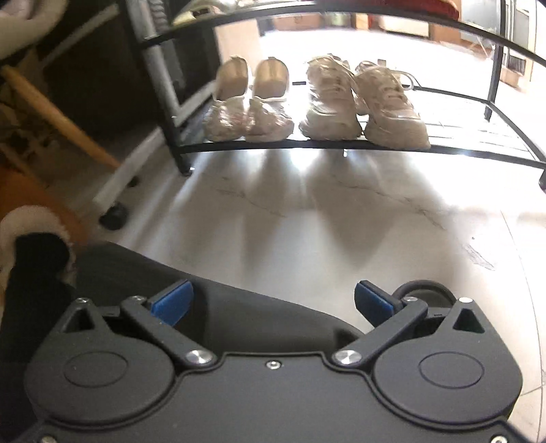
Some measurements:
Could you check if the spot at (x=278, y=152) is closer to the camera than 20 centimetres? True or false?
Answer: False
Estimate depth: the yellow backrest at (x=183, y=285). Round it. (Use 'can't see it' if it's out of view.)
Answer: can't see it
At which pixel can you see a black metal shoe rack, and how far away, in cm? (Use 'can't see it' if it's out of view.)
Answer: (x=341, y=145), 36 centimetres
